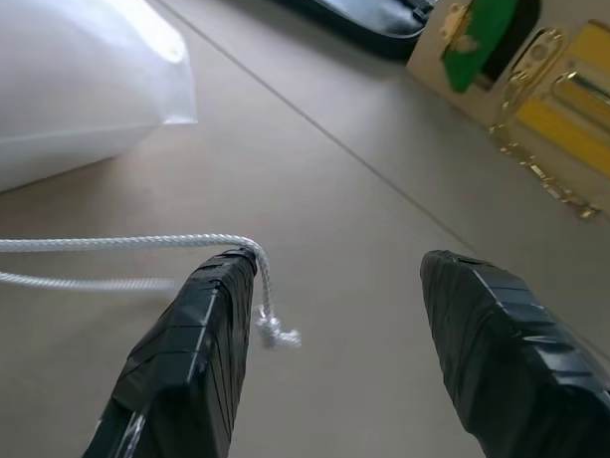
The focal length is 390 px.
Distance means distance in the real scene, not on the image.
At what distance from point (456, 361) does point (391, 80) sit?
0.309 meters

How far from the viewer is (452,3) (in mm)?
283

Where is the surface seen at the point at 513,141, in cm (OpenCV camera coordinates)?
(16.1, -6.7, 30.0)

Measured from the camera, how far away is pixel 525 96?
280mm

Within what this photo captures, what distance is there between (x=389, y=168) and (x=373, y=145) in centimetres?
2.3

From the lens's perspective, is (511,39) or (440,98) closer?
(511,39)

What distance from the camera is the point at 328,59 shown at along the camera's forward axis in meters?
0.336

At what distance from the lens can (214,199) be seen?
221 mm

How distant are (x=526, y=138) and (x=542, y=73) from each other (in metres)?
0.047

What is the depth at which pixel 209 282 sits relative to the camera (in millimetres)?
75

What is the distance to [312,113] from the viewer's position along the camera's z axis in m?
0.291

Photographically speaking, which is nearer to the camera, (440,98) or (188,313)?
(188,313)

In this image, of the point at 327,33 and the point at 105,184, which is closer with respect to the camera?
the point at 105,184

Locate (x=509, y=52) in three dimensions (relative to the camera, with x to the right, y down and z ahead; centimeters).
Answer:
(14.5, -12.5, 27.4)

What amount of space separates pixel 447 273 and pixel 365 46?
31.7 cm

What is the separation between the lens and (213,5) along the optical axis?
13.64 inches

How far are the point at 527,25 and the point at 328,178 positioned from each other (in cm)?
17.0

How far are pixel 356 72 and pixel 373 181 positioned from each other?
0.127 meters

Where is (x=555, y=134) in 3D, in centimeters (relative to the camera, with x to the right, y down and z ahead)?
(18.0, -6.8, 28.0)

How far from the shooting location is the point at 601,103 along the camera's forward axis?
0.255 meters

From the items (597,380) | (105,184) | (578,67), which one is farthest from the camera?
(578,67)

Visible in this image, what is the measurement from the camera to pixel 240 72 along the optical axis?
29.9 cm

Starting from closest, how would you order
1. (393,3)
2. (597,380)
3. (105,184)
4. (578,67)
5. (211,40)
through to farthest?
(597,380) < (105,184) < (578,67) < (211,40) < (393,3)
